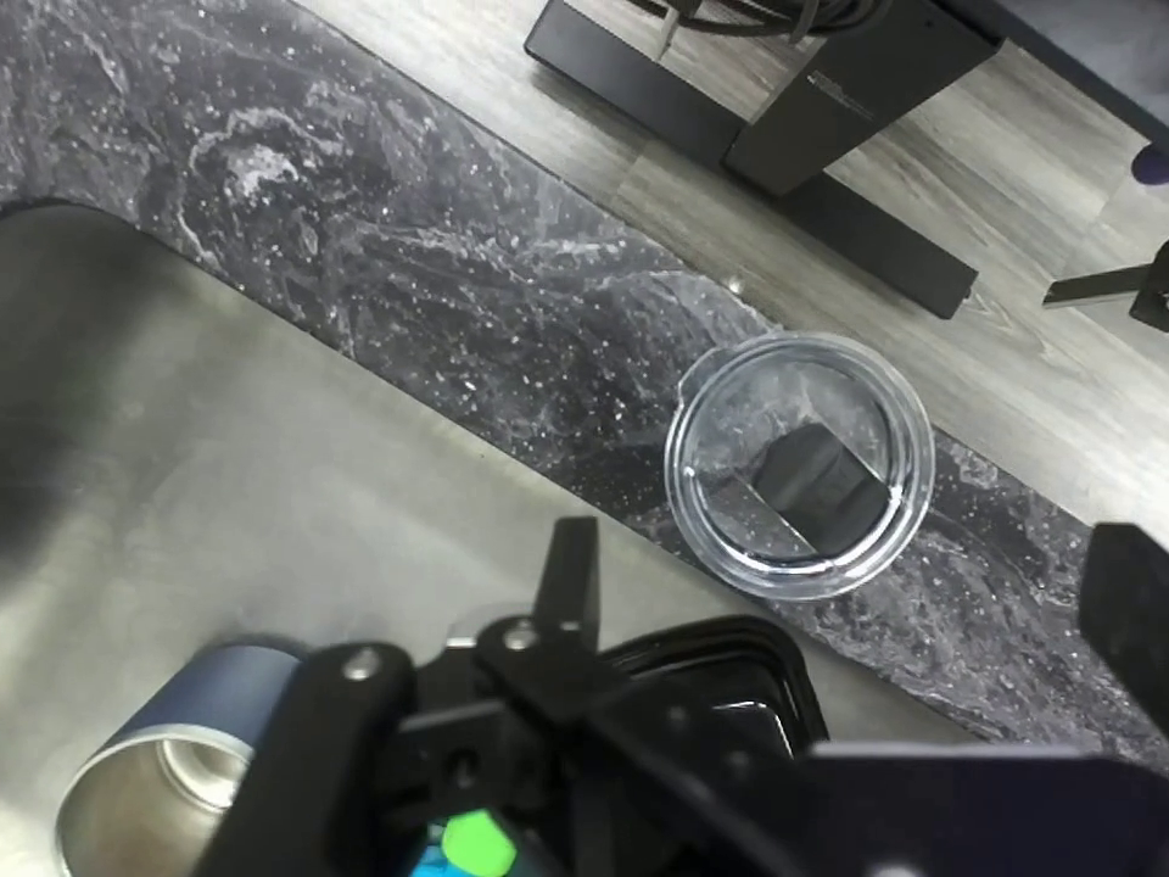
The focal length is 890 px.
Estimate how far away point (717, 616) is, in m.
0.458
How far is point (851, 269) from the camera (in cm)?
114.5
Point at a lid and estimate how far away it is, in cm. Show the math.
Position in the image: (796, 446)
Endpoints: (665, 466), (934, 466)
Apparent size = 934 - 665 = 269 px
True size ≈ 8.8 cm
Depth = focal length × true size / apparent size = 890 × 8.8 / 269 = 29.1 cm
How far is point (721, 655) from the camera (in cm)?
44.0
